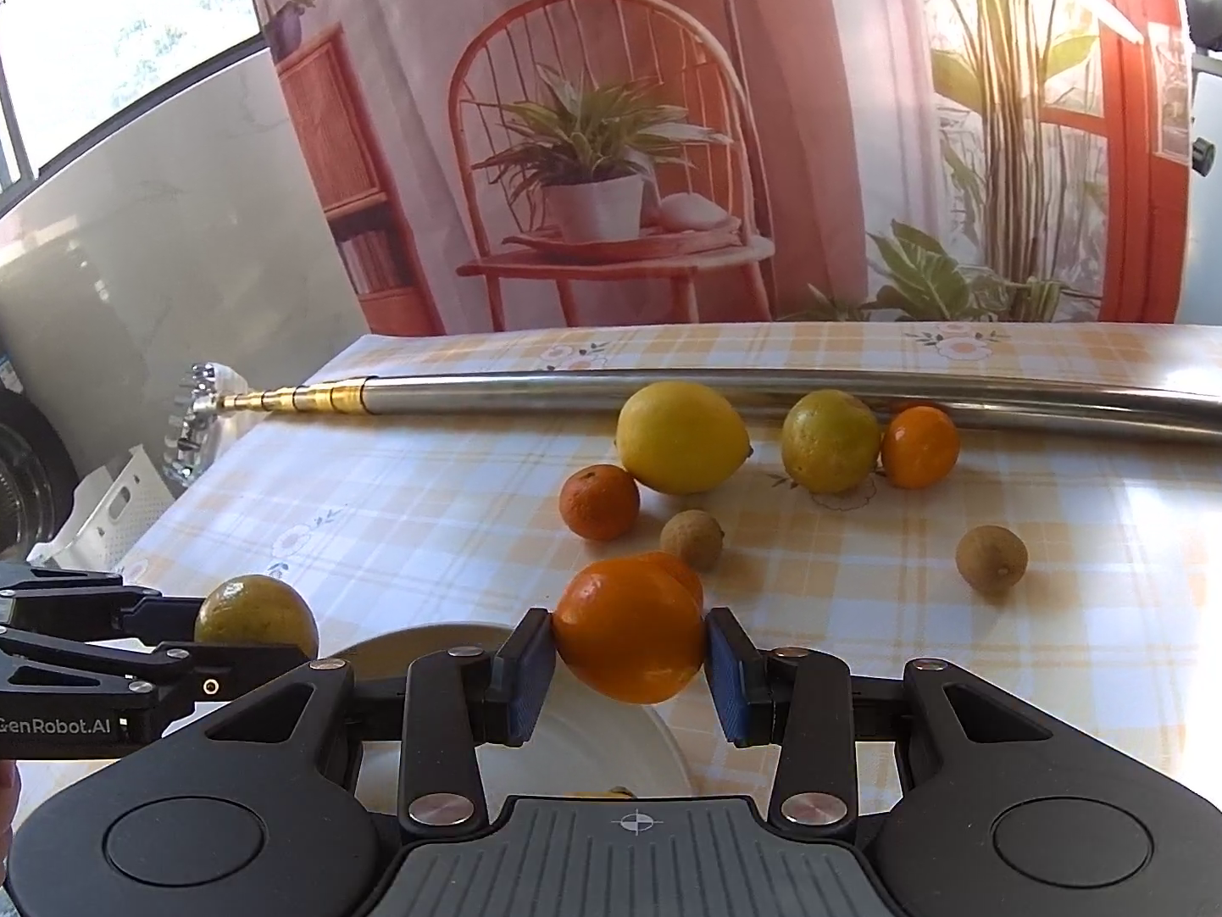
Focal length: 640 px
1. If a scanner moves across this frame right to left, which of the yellow fruit at (680, 436) or the smooth orange at (919, 447) gets scanned earlier?
The smooth orange.
2. If a zoomed-in crop is centered on the yellow fruit at (680, 436) and I want it on the kiwi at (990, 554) instead, which way do I slide the crop, left or right?
Right.
3. Would tapping the smooth orange at (919, 447) from the left move it closer to the middle of the image?
No.
4. Is this statement false or true: the yellow fruit at (680, 436) is larger than the kiwi in real life?
True.
5. Suppose a life-size photo of the yellow fruit at (680, 436) is scaled to the real-world size of the kiwi. Does it get reduced?
Yes.
